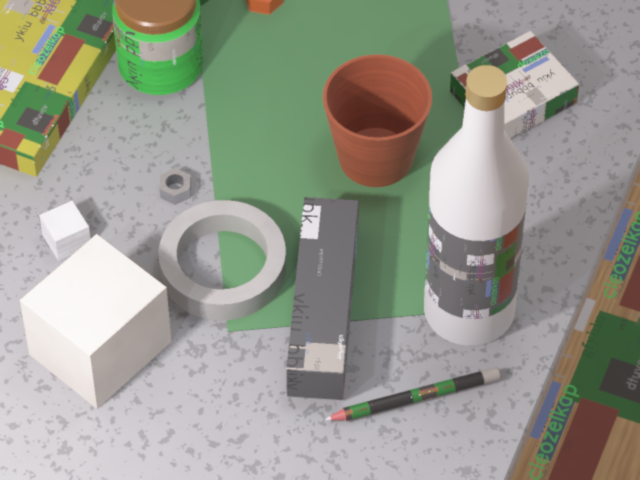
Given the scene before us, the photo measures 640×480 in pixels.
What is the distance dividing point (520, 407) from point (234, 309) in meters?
0.25

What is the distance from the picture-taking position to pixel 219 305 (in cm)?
219.3

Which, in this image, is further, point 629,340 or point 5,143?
point 629,340

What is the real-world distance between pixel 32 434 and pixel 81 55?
37.0 cm

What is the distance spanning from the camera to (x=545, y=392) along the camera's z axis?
7.185ft

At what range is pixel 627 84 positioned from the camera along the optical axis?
2.35m

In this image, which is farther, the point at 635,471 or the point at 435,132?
the point at 635,471

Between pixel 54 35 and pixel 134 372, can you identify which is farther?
pixel 54 35

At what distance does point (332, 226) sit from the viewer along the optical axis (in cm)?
221.6

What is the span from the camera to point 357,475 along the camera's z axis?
6.981 feet

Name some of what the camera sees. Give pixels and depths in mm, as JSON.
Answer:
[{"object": "cup", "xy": [376, 117], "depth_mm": 2313}]

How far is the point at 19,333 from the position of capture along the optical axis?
2.21 m

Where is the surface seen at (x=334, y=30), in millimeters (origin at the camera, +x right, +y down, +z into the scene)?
(13, -187, 2390)

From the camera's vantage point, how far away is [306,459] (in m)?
2.14

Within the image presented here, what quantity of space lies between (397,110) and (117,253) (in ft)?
0.98

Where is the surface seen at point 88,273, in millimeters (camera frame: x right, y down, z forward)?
(-186, 27, 2142)

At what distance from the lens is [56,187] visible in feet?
7.52

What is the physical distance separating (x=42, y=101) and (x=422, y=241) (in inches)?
13.85
